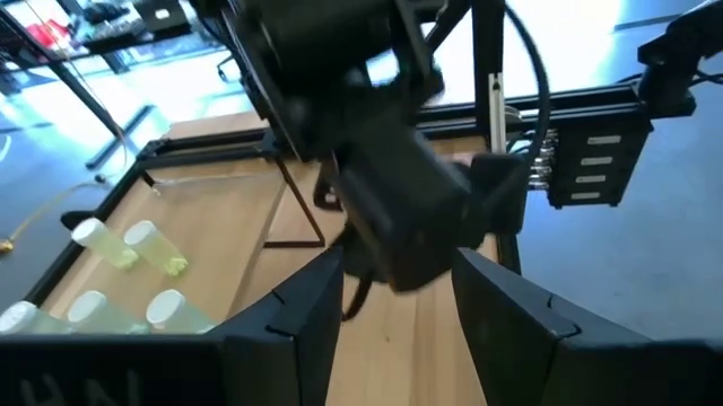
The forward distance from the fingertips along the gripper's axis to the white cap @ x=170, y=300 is 128 millimetres.
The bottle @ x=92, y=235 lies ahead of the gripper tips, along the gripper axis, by 219 millimetres.
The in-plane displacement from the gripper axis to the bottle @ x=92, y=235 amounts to 272 millimetres left and 89 millimetres down.
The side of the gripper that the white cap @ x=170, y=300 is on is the left.
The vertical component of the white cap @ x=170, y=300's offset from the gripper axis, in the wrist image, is 99 millimetres down.
